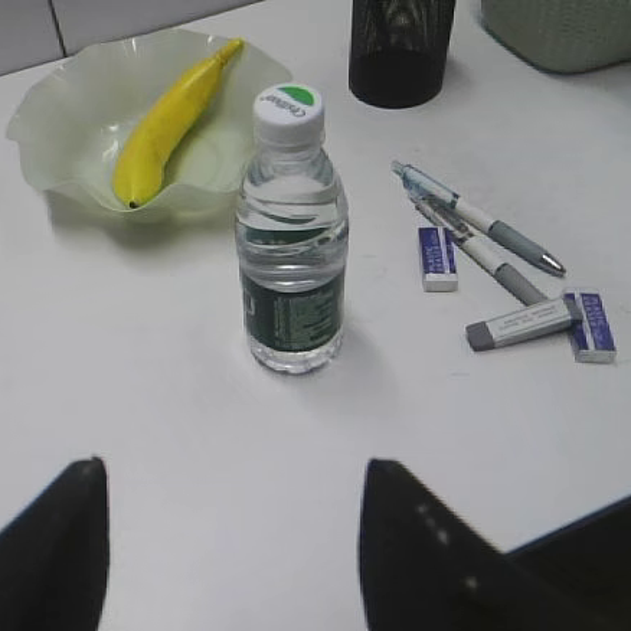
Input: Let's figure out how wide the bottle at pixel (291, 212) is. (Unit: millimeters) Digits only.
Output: 55
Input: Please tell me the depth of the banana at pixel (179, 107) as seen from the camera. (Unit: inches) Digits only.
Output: 21.4
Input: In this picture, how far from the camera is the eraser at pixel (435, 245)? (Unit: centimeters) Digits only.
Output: 46.8
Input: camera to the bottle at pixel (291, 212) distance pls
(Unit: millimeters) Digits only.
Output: 332
